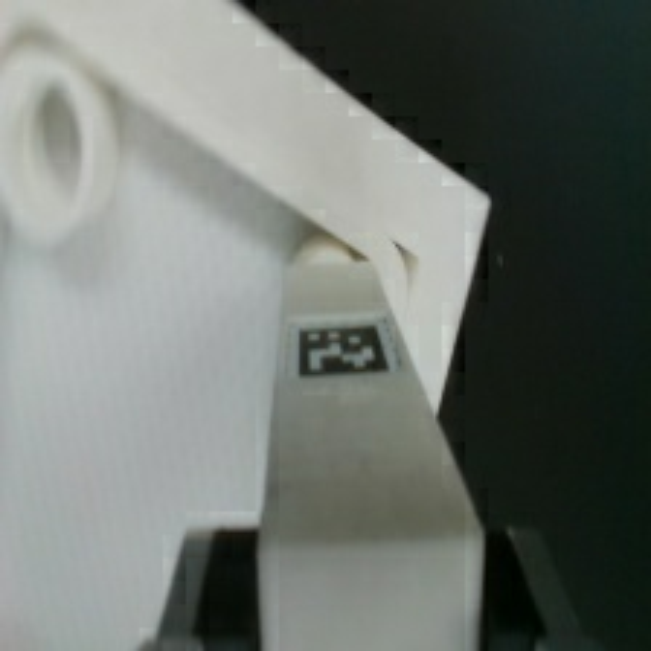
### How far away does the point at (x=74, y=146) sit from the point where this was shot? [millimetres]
~176 mm

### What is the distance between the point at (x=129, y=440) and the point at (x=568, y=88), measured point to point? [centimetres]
~20.2 cm

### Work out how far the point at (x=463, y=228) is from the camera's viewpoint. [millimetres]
~167 mm

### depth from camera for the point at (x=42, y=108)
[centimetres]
~16.7 cm

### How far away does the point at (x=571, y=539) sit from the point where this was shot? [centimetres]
~22.2 cm

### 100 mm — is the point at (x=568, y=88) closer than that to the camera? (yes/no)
No

